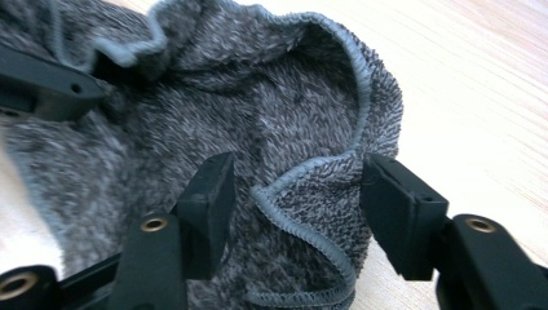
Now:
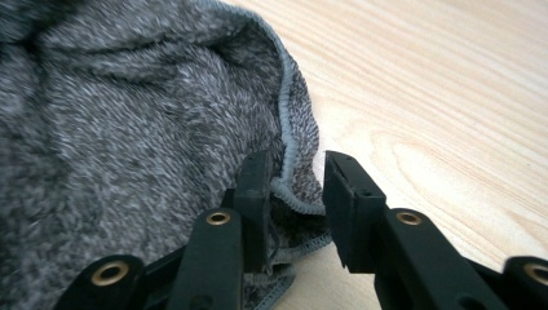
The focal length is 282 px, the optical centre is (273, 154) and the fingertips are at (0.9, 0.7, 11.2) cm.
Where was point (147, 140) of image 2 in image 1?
[236, 143]
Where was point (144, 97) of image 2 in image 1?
[225, 102]
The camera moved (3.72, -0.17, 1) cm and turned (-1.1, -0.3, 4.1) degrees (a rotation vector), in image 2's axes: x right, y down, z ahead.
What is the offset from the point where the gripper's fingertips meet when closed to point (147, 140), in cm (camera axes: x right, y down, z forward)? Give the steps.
In image 1: (236, 143)
Lens distortion: small
Without the rotation = (236, 143) rotated by (1.1, 0.3, -4.1) degrees = (237, 140)
Disparity in x = 237 - 147 = 90 px
Pixels from centre = 237 - 273 = -36 px
Depth = (focal length * move right - pixels from centre * move ahead) / disparity = (282 * 3.72 - (-36) * 1) / 90 = (1049.04 - (-36)) / 90 = 1085.04 / 90 = 12.1 cm
Right of the camera = (x - centre x) * depth / focal length = (147 - 273) * 12.1 / 282 = -5.4 cm
Down from the camera = (y - centre y) * depth / focal length = (140 - 154) * 12.1 / 282 = -0.6 cm
Offset = (right, down, depth) - fingertips = (-5.4, -0.6, 12.1) - (0.9, 0.7, 11.2) = (-6.3, -1.3, 0.9) cm
Between the fingers? no
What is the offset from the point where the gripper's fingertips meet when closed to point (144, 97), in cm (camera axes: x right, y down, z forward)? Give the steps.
In image 1: (225, 102)
Lens distortion: small
Without the rotation = (225, 102) rotated by (1.1, 0.3, -4.1) degrees = (223, 100)
Disparity in x = 223 - 144 = 79 px
Pixels from centre = 223 - 273 = -50 px
Depth = (focal length * move right - pixels from centre * move ahead) / disparity = (282 * 3.72 - (-50) * 1) / 79 = (1049.04 - (-50)) / 79 = 1099.04 / 79 = 13.9 cm
Right of the camera = (x - centre x) * depth / focal length = (144 - 273) * 13.9 / 282 = -6.4 cm
Down from the camera = (y - centre y) * depth / focal length = (97 - 154) * 13.9 / 282 = -2.8 cm
Offset = (right, down, depth) - fingertips = (-6.4, -2.8, 13.9) - (0.9, 0.7, 11.2) = (-7.3, -3.5, 2.7) cm
Between the fingers? no
